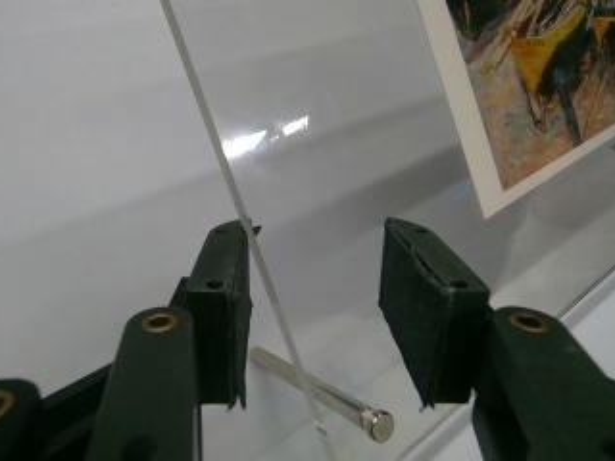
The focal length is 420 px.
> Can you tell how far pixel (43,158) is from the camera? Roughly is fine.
I'd estimate 21 cm.
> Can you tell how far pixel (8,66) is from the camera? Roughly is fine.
I'd estimate 25 cm.
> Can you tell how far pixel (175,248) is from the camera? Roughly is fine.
I'd estimate 19 cm.
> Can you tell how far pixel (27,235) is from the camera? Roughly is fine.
I'd estimate 18 cm.
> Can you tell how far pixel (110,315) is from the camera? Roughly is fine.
I'd estimate 16 cm.
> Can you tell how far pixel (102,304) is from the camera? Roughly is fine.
I'd estimate 16 cm.
